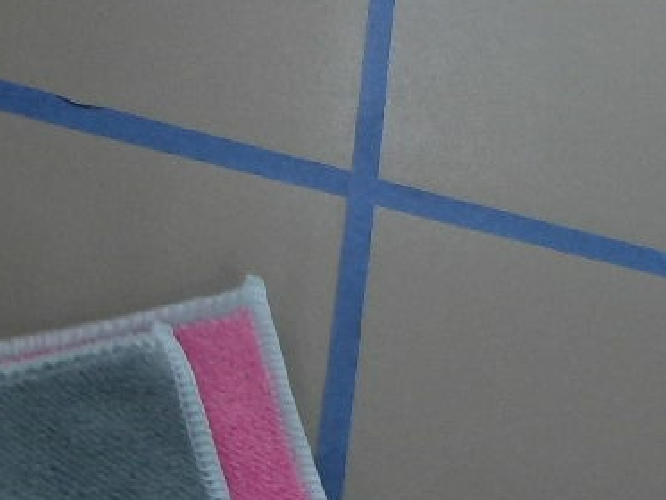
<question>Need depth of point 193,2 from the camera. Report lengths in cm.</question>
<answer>Close to 28.5 centimetres.</answer>
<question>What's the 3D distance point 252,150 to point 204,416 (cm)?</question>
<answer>Best guess: 8.8 centimetres.</answer>
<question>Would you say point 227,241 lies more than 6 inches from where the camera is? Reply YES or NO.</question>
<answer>YES</answer>
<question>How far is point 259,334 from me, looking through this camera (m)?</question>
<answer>The camera is 0.256 metres from point 259,334.</answer>
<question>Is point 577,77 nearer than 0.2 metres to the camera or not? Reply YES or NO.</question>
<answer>NO</answer>
